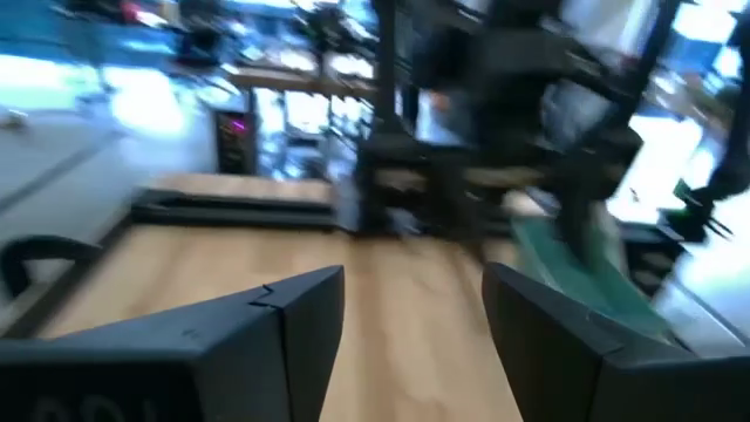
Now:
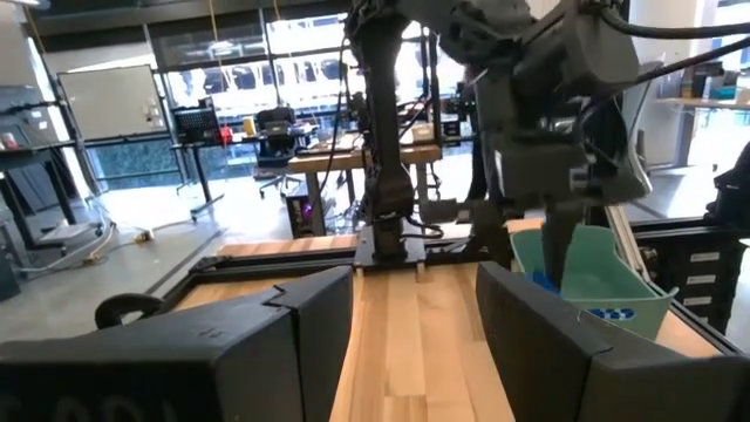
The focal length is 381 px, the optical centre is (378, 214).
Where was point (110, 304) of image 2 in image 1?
[16, 246]
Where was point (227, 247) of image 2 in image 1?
[171, 178]
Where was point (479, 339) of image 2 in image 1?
[483, 333]
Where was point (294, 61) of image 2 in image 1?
out of view
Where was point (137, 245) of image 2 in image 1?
[4, 130]
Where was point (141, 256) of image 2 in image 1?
[8, 145]
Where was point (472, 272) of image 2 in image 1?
[459, 251]
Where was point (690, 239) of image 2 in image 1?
[646, 243]
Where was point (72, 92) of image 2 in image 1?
out of view
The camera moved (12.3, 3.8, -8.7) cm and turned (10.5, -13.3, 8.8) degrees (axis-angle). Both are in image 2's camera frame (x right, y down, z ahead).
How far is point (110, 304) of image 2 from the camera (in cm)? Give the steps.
Same point in image 1: (16, 246)
Lens distortion: small
Without the rotation = (16, 246) rotated by (-10.5, 13.3, -8.8) degrees = (158, 350)
Disparity in x = 158 - 110 = 48 px
Pixels from centre = 158 - 378 = -220 px
Depth = (focal length · move right - pixels from centre · move ahead) / disparity = (381 · 12.3 - (-220) · (-8.7)) / 48 = (4686.3 - 1914) / 48 = 2772.3 / 48 = 57.8 cm
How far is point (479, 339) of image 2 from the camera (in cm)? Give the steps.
Same point in image 1: (483, 333)
Lens distortion: small
Without the rotation = (483, 333) rotated by (-10.5, 13.3, -8.8) degrees = (627, 405)
Disparity in x = 627 - 479 = 148 px
Pixels from centre = 627 - 378 = 249 px
Depth = (focal length · move right - pixels from centre · move ahead) / disparity = (381 · 12.3 - 249 · (-8.7)) / 148 = (4686.3 - (-2166.3)) / 148 = 6852.6 / 148 = 46.3 cm
